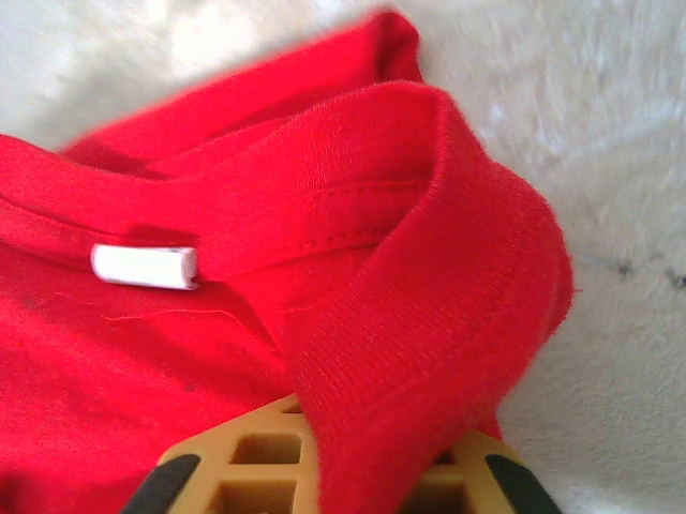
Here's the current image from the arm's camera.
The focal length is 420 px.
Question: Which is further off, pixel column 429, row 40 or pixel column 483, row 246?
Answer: pixel column 429, row 40

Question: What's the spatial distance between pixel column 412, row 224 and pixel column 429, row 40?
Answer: ~2.3 in

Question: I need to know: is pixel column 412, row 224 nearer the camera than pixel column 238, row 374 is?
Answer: yes

